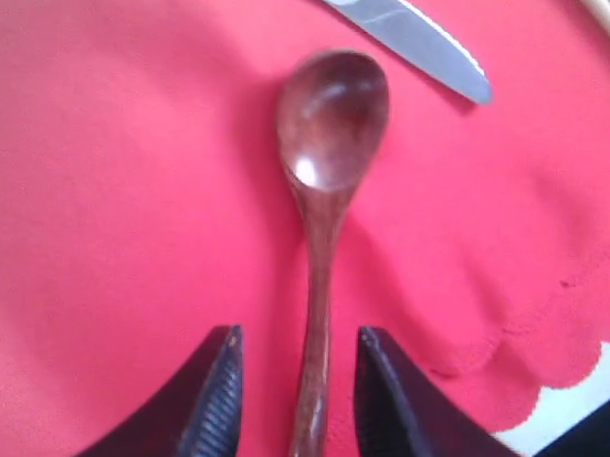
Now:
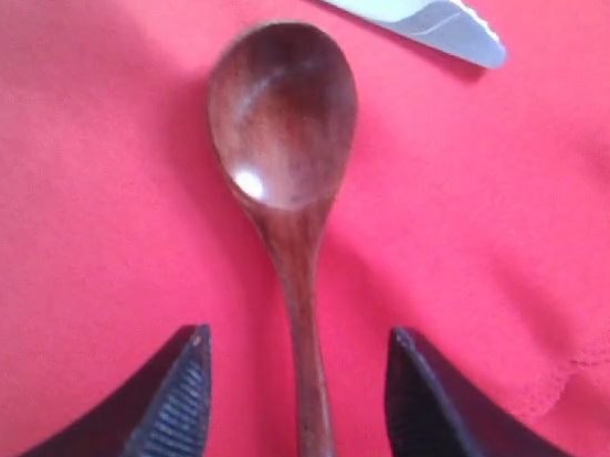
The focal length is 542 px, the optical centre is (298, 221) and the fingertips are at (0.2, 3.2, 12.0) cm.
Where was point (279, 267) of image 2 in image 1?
[310, 235]
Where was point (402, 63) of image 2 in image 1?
[418, 91]
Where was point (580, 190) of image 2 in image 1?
[527, 204]
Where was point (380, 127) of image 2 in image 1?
[396, 138]
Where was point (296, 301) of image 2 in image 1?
[319, 263]
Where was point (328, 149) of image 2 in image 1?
[359, 150]
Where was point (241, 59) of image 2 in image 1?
[314, 74]
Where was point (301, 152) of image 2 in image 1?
[339, 149]
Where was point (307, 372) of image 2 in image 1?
[318, 318]
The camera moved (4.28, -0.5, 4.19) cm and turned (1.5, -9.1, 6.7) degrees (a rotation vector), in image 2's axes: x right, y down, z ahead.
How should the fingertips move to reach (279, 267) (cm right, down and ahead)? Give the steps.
Match in image 1: (310, 235)
Lens distortion: small
With the camera's turn undone = (310, 235) rotated by (-1.5, 9.1, -6.7) degrees = (399, 243)
Parallax in x = 399 − 279 = 120 px
Pixels from centre = 399 − 298 = 101 px
Depth = (focal length × move right − pixels from centre × move ahead) / parallax = (542 × 4.28 − 101 × 4.19) / 120 = (2319.76 − 423.19) / 120 = 1896.57 / 120 = 15.8 cm
Right of the camera = (x − centre x) × depth / focal length = (279 − 298) × 15.8 / 542 = -0.6 cm
Down from the camera = (y − centre y) × depth / focal length = (267 − 221) × 15.8 / 542 = 1.3 cm
Offset = (right, down, depth) − fingertips = (-0.6, 1.3, 15.8) − (0.2, 3.2, 12.0) = (-0.8, -1.9, 3.8) cm
Would the fingertips close on that exact spot? no
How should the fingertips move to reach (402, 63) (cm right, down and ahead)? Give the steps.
Match in image 1: (418, 91)
Lens distortion: small
With the camera's turn undone = (418, 91) rotated by (-1.5, 9.1, -6.7) degrees = (495, 81)
Parallax in x = 495 − 402 = 93 px
Pixels from centre = 495 − 298 = 197 px
Depth = (focal length × move right − pixels from centre × move ahead) / parallax = (542 × 4.28 − 197 × 4.19) / 93 = (2319.76 − 825.43) / 93 = 1494.33 / 93 = 16.1 cm
Right of the camera = (x − centre x) × depth / focal length = (402 − 298) × 16.1 / 542 = 3.1 cm
Down from the camera = (y − centre y) × depth / focal length = (63 − 221) × 16.1 / 542 = -4.7 cm
Offset = (right, down, depth) − fingertips = (3.1, -4.7, 16.1) − (0.2, 3.2, 12.0) = (2.9, -7.9, 4.1) cm
Would the fingertips close on that exact spot? no
